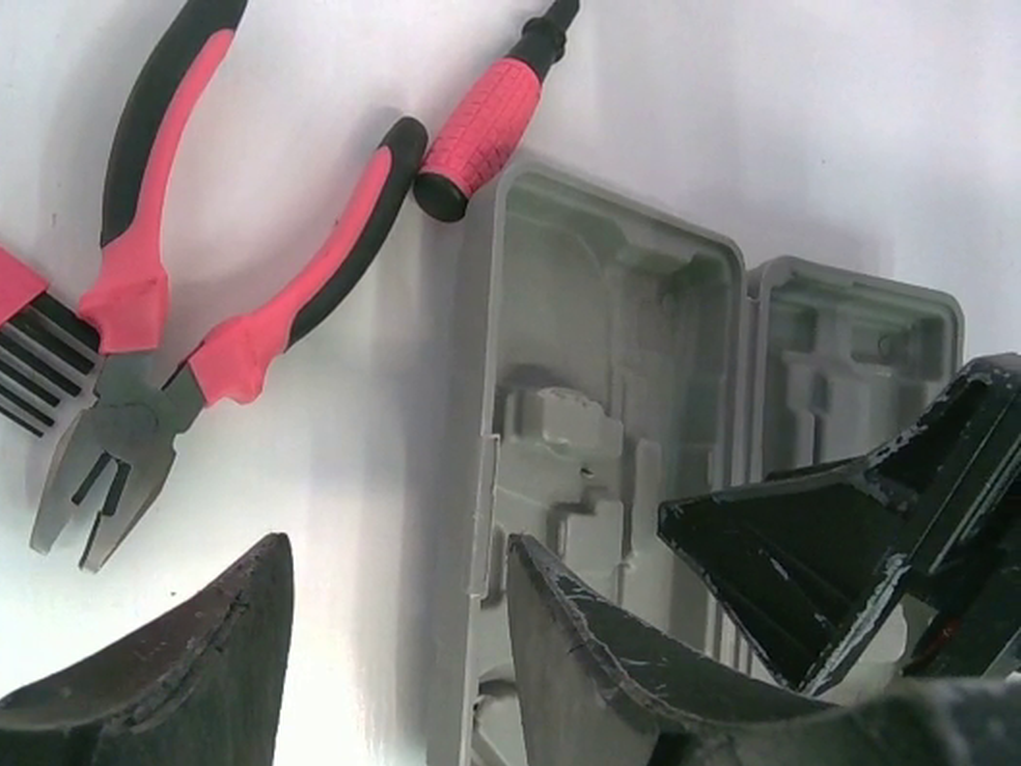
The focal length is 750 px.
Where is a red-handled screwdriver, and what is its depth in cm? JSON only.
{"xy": [483, 134], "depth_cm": 22.8}
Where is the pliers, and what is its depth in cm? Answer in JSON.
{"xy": [126, 433], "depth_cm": 18.4}
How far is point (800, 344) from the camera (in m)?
0.302
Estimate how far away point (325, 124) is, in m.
0.225
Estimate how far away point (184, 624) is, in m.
0.099
